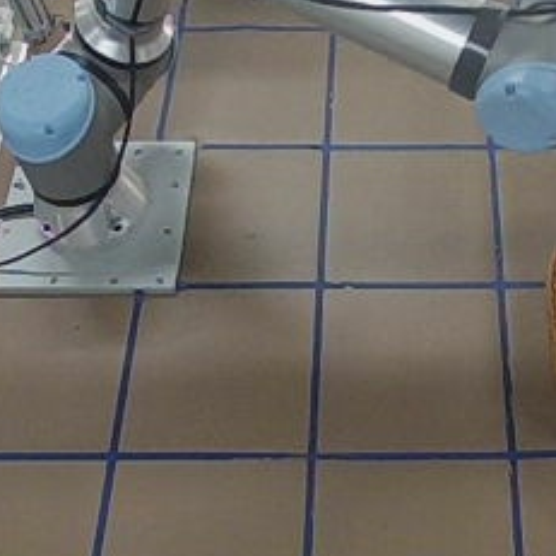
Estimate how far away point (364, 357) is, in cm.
113.1
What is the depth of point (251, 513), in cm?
103.0
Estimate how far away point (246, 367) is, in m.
1.124
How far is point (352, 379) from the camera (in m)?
1.116
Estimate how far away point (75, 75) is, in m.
1.038
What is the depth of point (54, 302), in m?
1.174
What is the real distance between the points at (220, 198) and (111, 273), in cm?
18.6
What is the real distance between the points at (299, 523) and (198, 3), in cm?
89.3
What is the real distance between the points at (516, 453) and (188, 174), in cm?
61.1
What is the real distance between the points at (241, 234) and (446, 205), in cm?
28.8
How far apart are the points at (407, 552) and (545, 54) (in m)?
0.576
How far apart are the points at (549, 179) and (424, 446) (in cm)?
44.6
